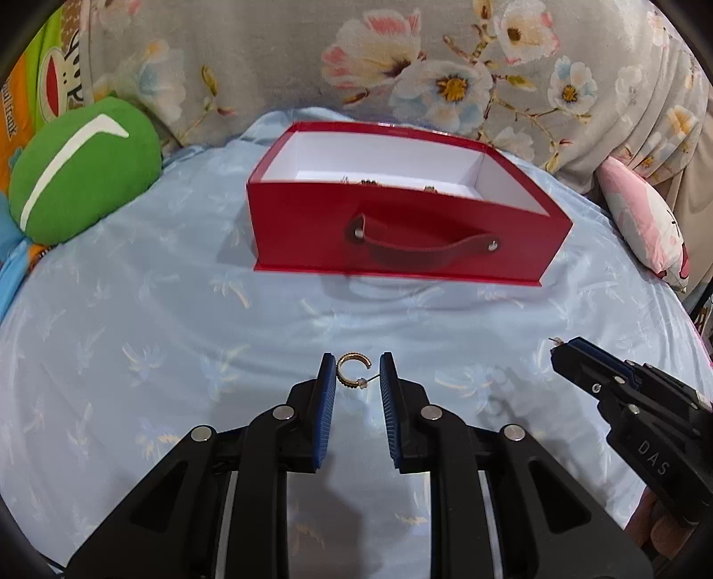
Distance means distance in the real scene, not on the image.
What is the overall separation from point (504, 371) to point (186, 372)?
0.253 m

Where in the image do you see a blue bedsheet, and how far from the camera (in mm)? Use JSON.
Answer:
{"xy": [156, 321], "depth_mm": 198}

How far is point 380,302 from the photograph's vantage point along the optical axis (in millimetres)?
241

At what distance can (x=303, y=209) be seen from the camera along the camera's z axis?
21.4 centimetres

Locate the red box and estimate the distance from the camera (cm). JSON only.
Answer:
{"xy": [401, 235], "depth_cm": 23.3}

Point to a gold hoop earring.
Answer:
[351, 368]

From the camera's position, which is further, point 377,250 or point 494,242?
point 494,242

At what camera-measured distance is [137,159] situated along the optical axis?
34.1cm

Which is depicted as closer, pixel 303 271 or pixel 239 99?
pixel 303 271

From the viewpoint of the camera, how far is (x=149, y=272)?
0.236 m

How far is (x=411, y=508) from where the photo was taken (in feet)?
0.410

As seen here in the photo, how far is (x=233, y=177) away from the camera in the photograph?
378 millimetres

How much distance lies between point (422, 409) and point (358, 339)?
5.33 inches

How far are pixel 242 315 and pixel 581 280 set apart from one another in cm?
43.1

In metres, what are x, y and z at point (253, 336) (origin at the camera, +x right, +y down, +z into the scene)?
(-0.081, 0.037, 0.204)

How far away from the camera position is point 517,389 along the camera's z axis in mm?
187

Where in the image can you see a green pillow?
[80,174]

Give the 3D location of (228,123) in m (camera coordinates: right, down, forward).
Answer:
(-0.258, -0.335, 0.437)

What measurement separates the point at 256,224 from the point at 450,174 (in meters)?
0.353

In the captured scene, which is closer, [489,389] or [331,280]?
[489,389]

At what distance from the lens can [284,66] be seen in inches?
14.41
